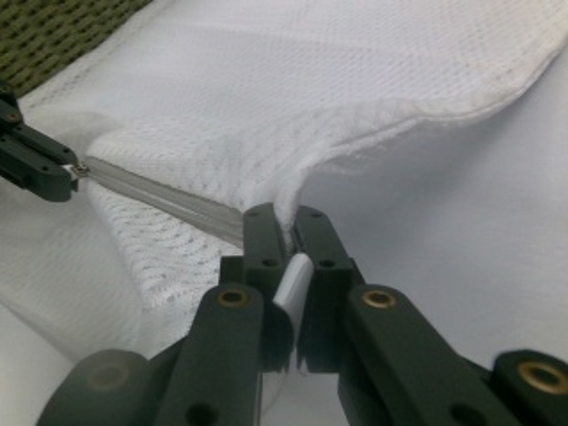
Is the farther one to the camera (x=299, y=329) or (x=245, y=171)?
(x=245, y=171)

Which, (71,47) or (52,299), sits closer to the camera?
(52,299)

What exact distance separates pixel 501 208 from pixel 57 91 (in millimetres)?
383

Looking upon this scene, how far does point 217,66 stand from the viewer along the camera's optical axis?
0.317 m

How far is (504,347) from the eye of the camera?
0.498 feet

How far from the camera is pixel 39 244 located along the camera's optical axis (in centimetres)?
23.7

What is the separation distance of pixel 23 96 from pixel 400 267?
0.365m

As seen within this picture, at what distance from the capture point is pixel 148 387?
0.052m

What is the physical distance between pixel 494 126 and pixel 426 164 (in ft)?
0.136

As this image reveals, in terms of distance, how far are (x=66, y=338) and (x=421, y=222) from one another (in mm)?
191

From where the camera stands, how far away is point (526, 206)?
0.601ft

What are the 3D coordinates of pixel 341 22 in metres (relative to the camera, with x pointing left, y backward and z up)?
(-0.045, -0.309, 0.151)

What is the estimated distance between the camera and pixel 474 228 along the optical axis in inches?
7.17

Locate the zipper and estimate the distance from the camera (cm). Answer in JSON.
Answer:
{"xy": [157, 196], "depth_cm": 17.6}

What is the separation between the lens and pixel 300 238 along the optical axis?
0.095 meters

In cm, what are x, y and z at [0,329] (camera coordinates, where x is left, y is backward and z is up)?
(16.4, -20.6, -6.7)

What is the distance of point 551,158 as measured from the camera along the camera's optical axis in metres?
0.195

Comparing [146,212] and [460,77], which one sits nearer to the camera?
[146,212]
